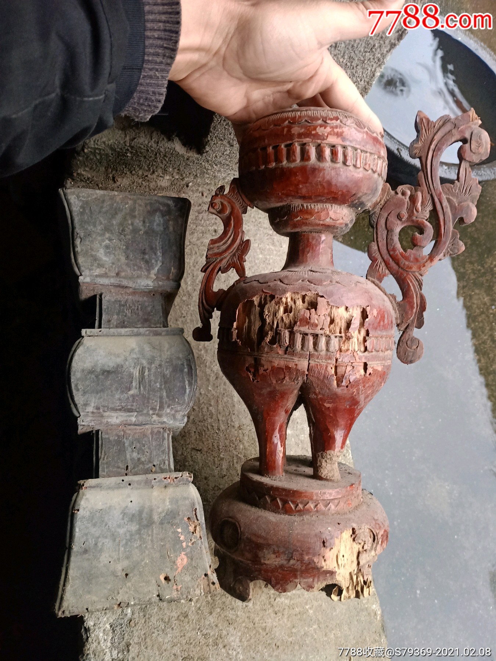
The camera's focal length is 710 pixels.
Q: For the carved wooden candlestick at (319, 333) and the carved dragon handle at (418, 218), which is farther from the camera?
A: carved dragon handle
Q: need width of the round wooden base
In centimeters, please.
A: 11.4
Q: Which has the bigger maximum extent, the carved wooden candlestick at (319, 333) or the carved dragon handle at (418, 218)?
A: carved wooden candlestick
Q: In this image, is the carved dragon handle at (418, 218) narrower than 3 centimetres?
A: Nope.
